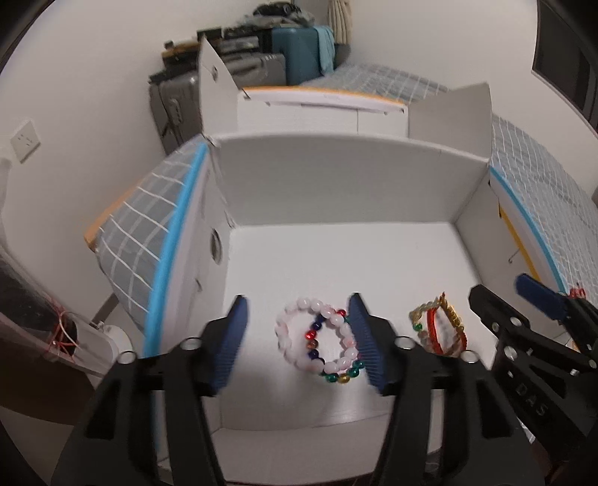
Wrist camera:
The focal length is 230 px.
Depth comparison of the point at (478, 134) and the point at (175, 183): the farther is the point at (175, 183).
For the point at (268, 127) versus the point at (435, 159), closer to the camera is the point at (435, 159).
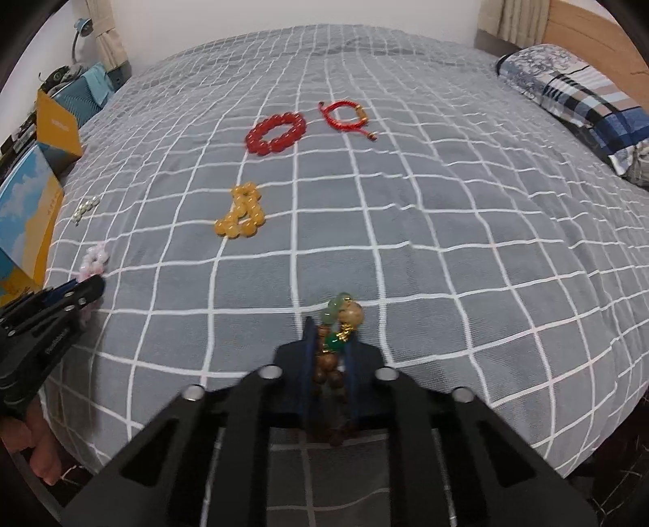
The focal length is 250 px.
Depth comparison of the point at (279, 179) and the point at (419, 301): the farther is the point at (279, 179).
For the point at (506, 120) versus the point at (441, 198), closer to the camera is the point at (441, 198).
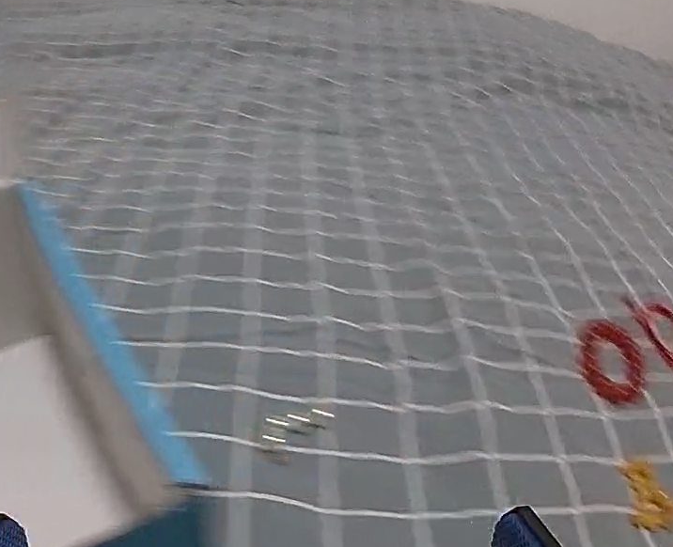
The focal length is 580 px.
Depth comparison of the point at (285, 317) and the point at (382, 172): the farther is the point at (382, 172).
For the point at (588, 226) versus the point at (393, 361), closer to the camera is the point at (393, 361).
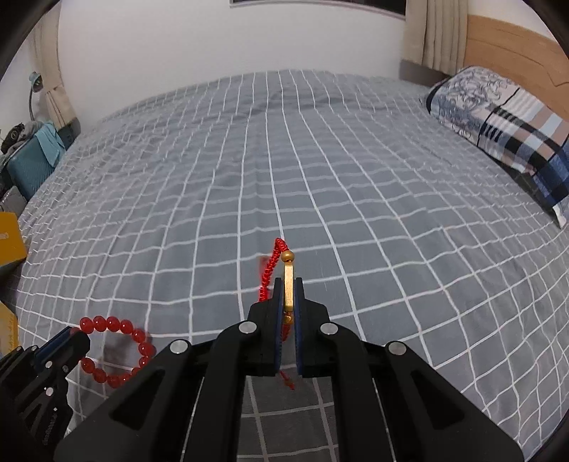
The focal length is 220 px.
Depth comparison of the point at (189, 83) and the point at (469, 141): the farther is the point at (189, 83).
For the point at (426, 198) versus the point at (146, 179), closer to the camera is the point at (426, 198).
